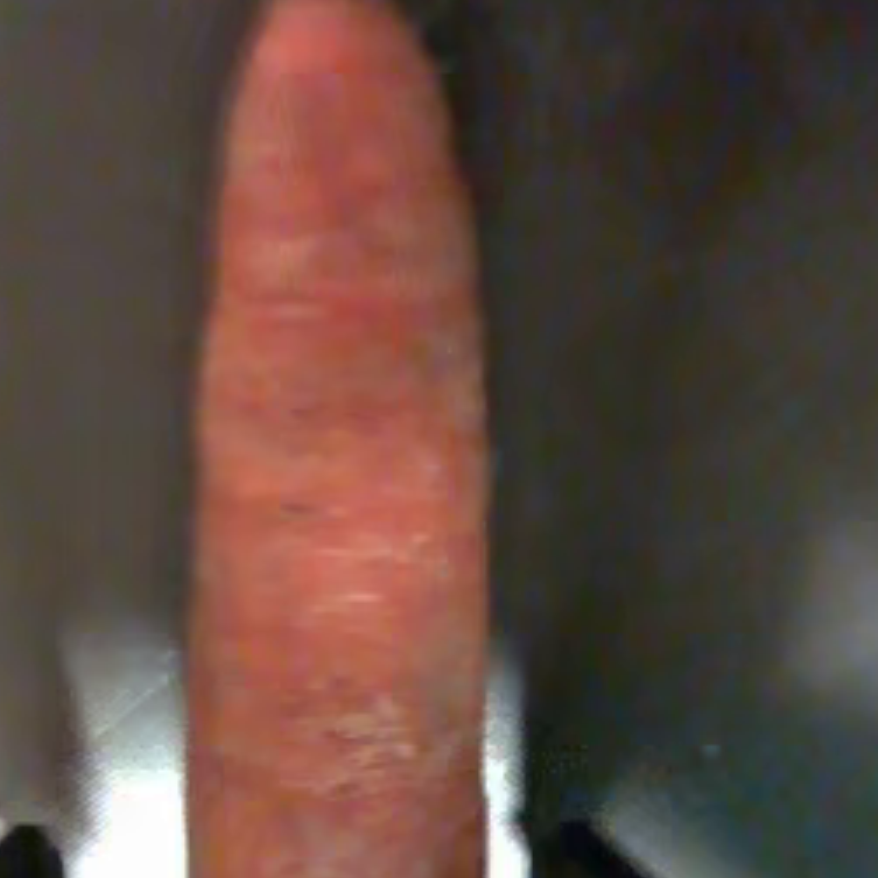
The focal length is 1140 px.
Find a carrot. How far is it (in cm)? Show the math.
Pixel: (337, 641)
Endpoints: (197, 519), (484, 519)
Size in the image = 484 - 197 = 287 px
True size ≈ 1.9 cm
Distance from the camera = focal length · true size / size in the image = 1140 · 1.9 / 287 = 7.5 cm
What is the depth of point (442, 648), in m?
0.075
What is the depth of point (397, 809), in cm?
7.6
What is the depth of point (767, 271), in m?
0.084
